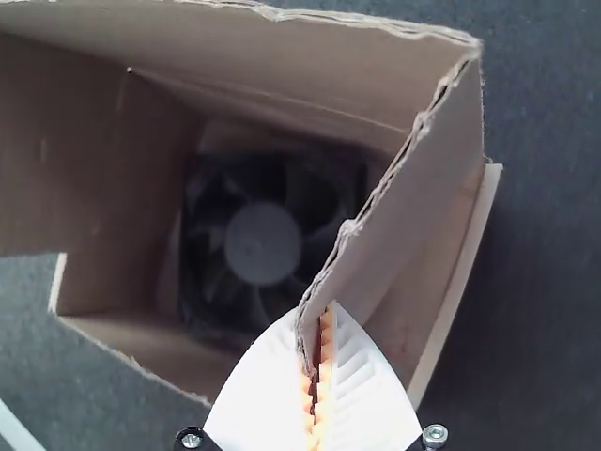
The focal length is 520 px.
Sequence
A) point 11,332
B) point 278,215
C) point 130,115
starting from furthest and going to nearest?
1. point 11,332
2. point 278,215
3. point 130,115

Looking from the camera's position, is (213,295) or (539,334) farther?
(213,295)

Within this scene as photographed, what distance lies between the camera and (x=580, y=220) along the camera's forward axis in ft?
0.785

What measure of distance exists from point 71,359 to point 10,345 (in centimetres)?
7.8

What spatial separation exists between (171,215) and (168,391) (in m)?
0.109

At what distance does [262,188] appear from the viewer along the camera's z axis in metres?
0.276

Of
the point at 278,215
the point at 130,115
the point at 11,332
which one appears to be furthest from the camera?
the point at 11,332

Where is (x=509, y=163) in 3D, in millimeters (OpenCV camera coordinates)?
(107, -38, 253)

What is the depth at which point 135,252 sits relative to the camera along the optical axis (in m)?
0.275

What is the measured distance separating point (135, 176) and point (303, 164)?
0.089 meters

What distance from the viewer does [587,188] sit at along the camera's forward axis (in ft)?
0.784

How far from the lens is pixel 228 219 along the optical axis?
27.9 cm

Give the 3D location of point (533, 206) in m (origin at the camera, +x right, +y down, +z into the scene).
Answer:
(0.118, -0.016, 0.248)

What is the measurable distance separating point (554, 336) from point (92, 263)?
24.3 centimetres

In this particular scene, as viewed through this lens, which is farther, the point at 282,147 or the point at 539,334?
the point at 282,147

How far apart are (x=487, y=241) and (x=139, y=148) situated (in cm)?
18.5

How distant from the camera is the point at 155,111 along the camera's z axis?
25.0 cm

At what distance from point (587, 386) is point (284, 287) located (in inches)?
7.02

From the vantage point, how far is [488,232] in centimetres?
25.4

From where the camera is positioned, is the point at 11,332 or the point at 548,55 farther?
the point at 11,332

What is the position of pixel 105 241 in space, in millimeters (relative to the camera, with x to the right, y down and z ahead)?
(-104, 2, 250)

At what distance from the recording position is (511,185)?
252 millimetres

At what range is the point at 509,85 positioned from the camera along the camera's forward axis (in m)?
0.255
